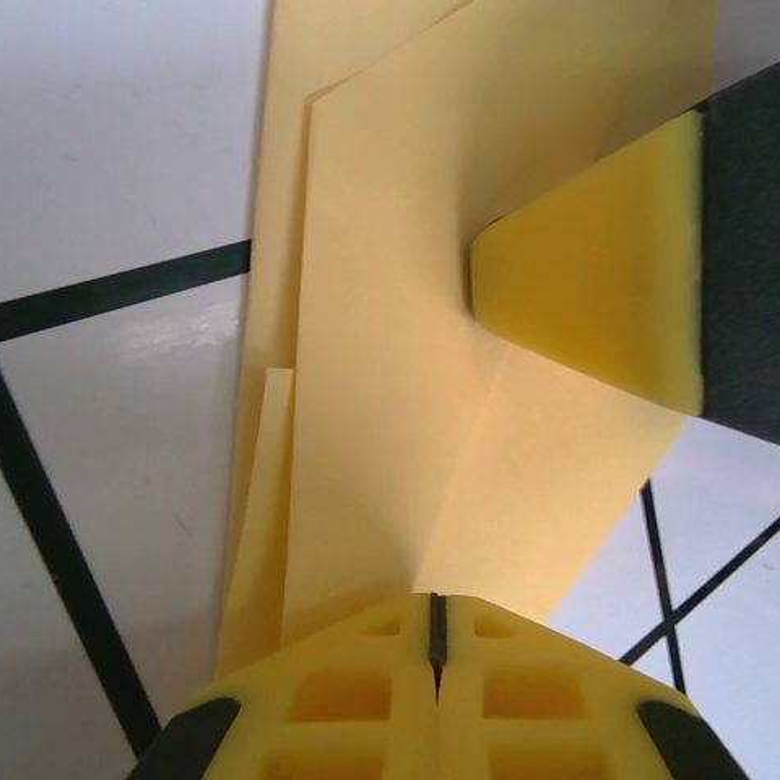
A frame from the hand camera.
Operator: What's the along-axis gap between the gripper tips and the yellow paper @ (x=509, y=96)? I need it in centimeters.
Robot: 4.7
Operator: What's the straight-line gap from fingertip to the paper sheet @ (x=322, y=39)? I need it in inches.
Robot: 3.3
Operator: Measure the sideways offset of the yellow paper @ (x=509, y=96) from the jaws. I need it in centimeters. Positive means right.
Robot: +1.1
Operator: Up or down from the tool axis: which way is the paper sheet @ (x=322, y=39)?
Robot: up
